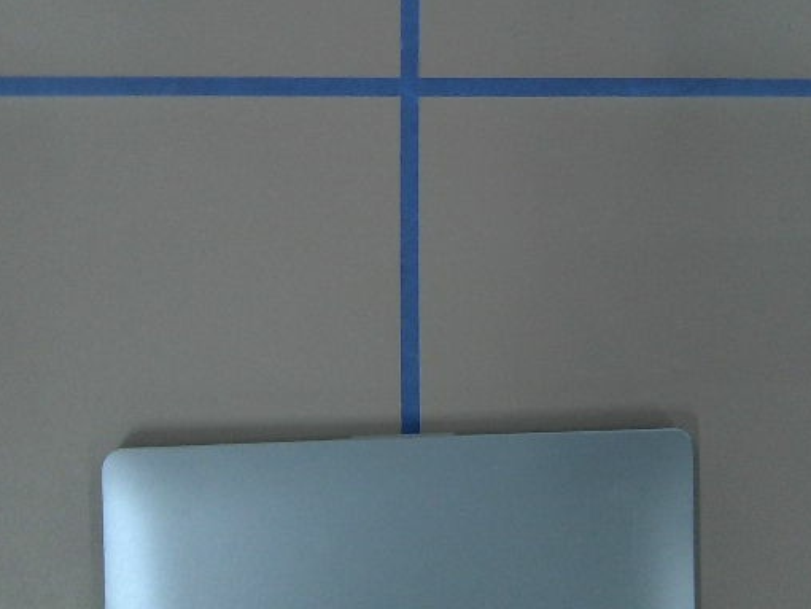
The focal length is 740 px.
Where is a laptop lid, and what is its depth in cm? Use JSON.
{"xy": [571, 517], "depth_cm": 37.6}
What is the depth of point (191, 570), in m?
0.37
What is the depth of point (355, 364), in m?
0.38
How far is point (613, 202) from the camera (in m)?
0.39
